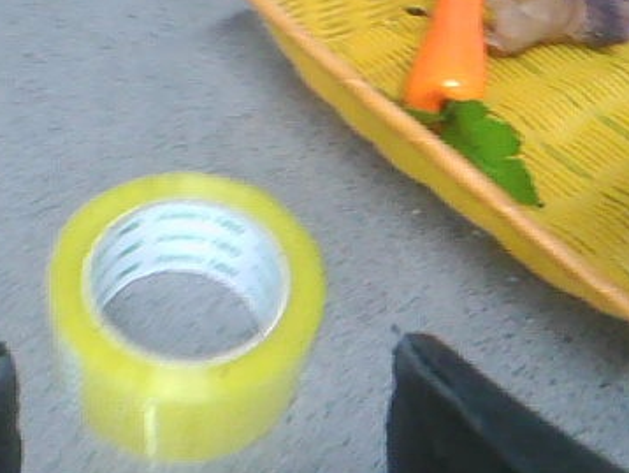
Would the centre of the photo get closer to the tape if the tape were nudged slightly rightward? yes
If you stood beside the camera facing the same way as the lens, which side is the tape on, left or right? left
Pushing the carrot rightward: does that bring it nearer the image centre? no
After mirroring the image left-to-right, which would appear higher, the tape or the carrot? the carrot
